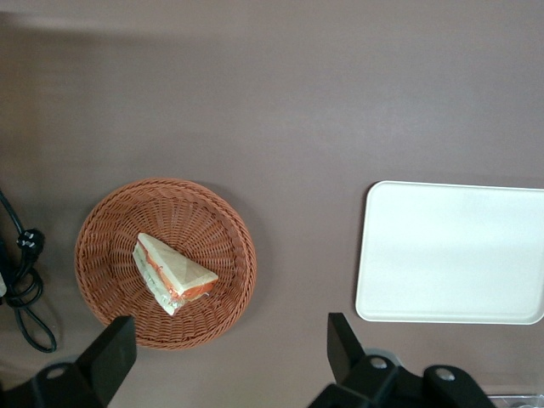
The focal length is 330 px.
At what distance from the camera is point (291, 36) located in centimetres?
53.8

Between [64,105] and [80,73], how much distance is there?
5.9 cm

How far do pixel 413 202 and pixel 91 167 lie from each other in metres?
0.566

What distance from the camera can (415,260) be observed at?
0.611m

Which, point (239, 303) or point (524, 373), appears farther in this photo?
point (524, 373)

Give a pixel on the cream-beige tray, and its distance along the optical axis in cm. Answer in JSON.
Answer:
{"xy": [450, 251], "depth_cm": 61.1}

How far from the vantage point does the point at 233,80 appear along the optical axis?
0.545 metres

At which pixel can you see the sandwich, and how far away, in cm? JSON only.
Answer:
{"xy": [172, 272], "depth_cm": 48.4}

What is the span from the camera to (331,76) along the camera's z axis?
1.810ft

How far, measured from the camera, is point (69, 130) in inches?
21.48

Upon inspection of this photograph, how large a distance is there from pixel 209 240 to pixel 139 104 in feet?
0.835

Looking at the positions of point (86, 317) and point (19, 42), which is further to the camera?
point (86, 317)

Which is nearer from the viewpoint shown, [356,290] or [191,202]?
[191,202]

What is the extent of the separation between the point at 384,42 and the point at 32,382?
0.613 metres

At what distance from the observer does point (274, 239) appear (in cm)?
59.5

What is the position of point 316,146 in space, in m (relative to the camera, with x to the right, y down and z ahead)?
(0.073, -0.107, 0.570)

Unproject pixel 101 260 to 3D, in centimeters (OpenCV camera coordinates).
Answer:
(-29.4, 8.9, 55.8)

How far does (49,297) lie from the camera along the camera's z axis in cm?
59.1

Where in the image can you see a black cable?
(21, 284)

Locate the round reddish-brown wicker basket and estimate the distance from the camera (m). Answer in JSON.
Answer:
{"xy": [212, 219], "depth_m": 0.565}

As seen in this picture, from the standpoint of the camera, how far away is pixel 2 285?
491mm
